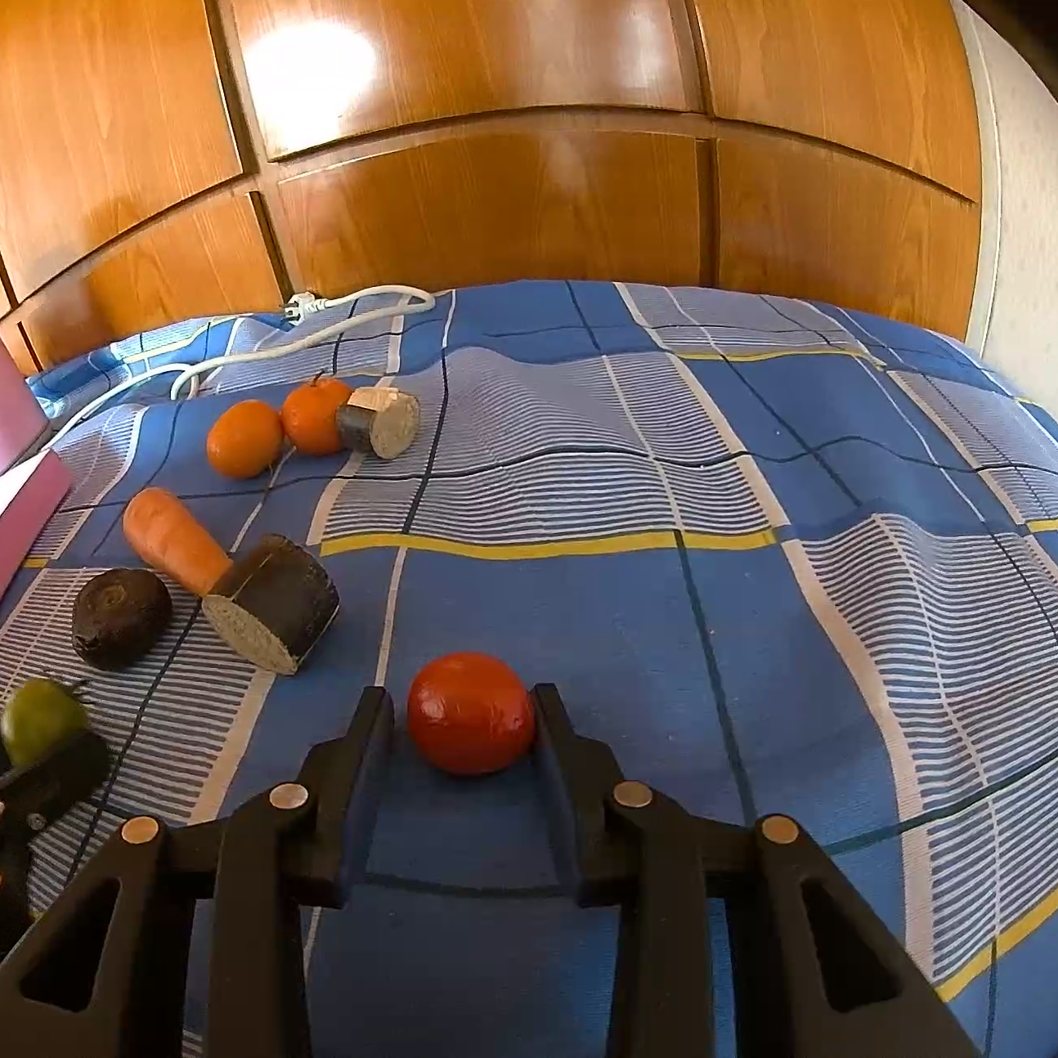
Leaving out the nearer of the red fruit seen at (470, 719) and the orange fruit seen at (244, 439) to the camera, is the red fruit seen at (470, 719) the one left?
no
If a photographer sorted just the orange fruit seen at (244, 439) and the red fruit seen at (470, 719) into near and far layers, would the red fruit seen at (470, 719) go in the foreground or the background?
the foreground
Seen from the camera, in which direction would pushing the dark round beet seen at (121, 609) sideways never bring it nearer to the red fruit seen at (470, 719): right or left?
left
